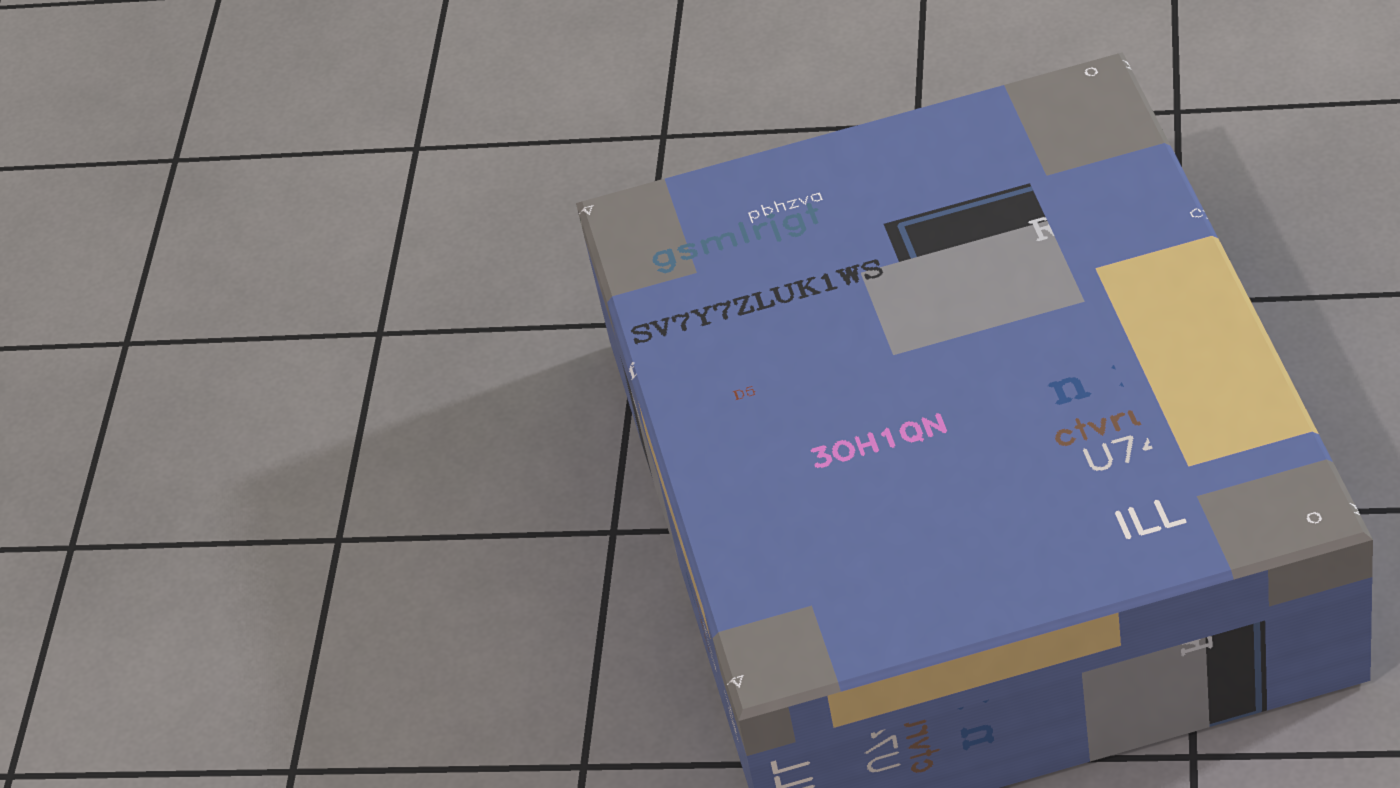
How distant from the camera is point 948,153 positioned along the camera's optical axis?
1.332 ft

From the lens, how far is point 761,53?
1.527 feet

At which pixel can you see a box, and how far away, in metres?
(975, 444), 0.373 metres

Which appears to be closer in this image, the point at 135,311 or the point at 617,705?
the point at 617,705

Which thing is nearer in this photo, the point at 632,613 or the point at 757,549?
the point at 757,549

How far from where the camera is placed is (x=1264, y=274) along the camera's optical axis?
42.2 centimetres

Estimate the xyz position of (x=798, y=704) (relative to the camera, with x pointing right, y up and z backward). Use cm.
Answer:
(1.1, -3.4, -35.3)

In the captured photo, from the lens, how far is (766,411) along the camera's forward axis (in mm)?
381

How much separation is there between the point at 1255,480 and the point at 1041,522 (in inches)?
0.97

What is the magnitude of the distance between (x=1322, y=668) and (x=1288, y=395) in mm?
32

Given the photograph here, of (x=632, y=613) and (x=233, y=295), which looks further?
(x=233, y=295)

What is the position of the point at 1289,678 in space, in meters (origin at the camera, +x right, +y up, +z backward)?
(0.069, -0.033, -0.372)

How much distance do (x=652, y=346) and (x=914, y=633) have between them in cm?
5.6

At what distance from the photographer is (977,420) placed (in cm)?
37.6

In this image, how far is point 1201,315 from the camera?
0.381 m

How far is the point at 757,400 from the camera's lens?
383 millimetres

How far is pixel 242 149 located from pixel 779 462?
12.8cm

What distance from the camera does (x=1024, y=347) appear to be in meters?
0.382
